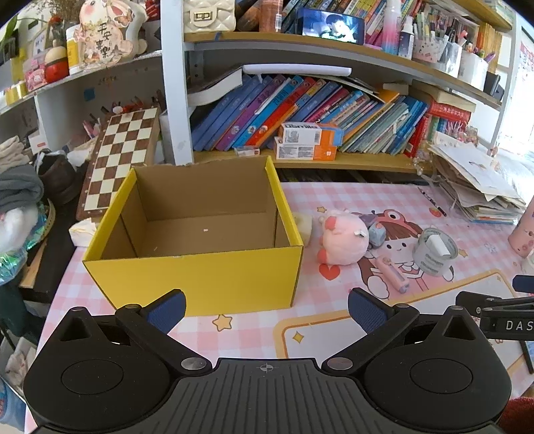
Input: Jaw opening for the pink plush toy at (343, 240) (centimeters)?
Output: 7.2 cm
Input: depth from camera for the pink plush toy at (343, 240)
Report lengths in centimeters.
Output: 35.0 cm
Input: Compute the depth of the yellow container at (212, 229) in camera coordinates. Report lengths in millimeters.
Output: 439 mm
